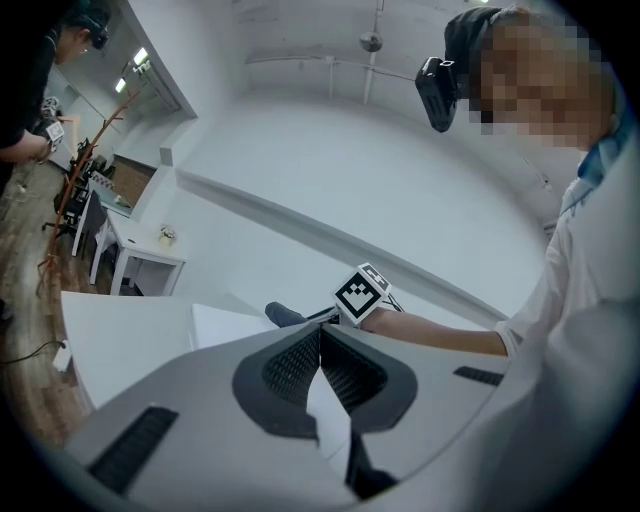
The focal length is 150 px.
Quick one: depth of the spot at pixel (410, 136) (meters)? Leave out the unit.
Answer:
0.973
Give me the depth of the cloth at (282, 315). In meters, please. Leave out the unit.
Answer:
0.302
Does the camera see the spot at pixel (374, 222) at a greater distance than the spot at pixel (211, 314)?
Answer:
Yep
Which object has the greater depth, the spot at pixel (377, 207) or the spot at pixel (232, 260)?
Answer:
spot at pixel (232, 260)
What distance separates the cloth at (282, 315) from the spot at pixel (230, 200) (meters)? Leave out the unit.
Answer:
1.281
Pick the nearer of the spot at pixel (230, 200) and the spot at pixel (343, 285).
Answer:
spot at pixel (343, 285)
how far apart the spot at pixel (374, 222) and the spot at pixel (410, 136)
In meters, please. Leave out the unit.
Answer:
0.899
